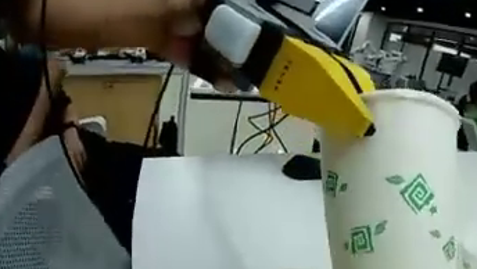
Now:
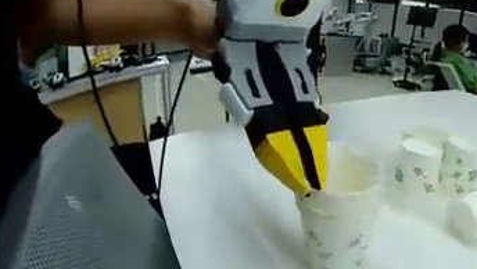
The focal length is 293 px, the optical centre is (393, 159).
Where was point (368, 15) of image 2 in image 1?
[398, 55]
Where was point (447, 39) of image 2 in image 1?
[473, 94]
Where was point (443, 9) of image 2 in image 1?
[473, 59]
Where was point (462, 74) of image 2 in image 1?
out of view
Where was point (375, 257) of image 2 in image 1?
out of view
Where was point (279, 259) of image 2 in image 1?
out of view
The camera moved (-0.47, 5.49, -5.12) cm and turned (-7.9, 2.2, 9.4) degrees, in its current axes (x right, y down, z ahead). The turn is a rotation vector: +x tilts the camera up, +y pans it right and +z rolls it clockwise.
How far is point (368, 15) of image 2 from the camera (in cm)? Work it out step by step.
Same point in image 1: (398, 55)
Lens distortion: too large to triangulate
Depth: about 506.6 cm
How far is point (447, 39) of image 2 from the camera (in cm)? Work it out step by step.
Same point in image 1: (473, 94)
Lens distortion: too large to triangulate
Depth: about 210.9 cm
